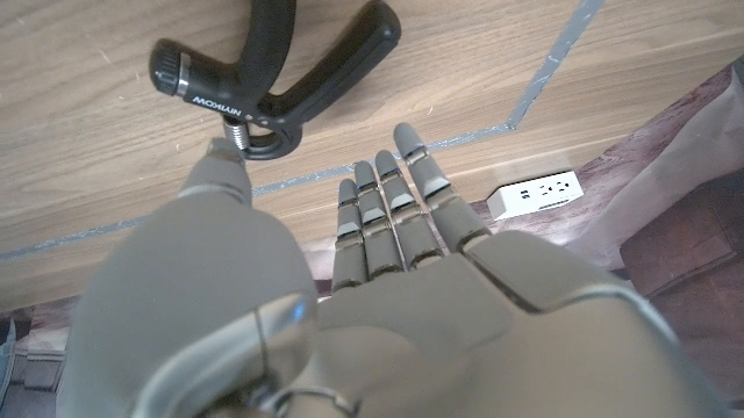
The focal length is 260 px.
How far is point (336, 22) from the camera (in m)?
0.150
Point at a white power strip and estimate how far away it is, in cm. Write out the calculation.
Position in the image: (543, 193)
Edge pixels: (531, 181), (538, 210)
Size in the image = √((538 − 531)² + (210 − 181)²) = 30 px
True size ≈ 5.4 cm
Distance from the camera = focal length × true size ÷ size in the image = 260 × 5.4 ÷ 30 = 46.8 cm
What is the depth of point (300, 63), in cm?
16.8
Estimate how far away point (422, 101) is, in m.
0.225
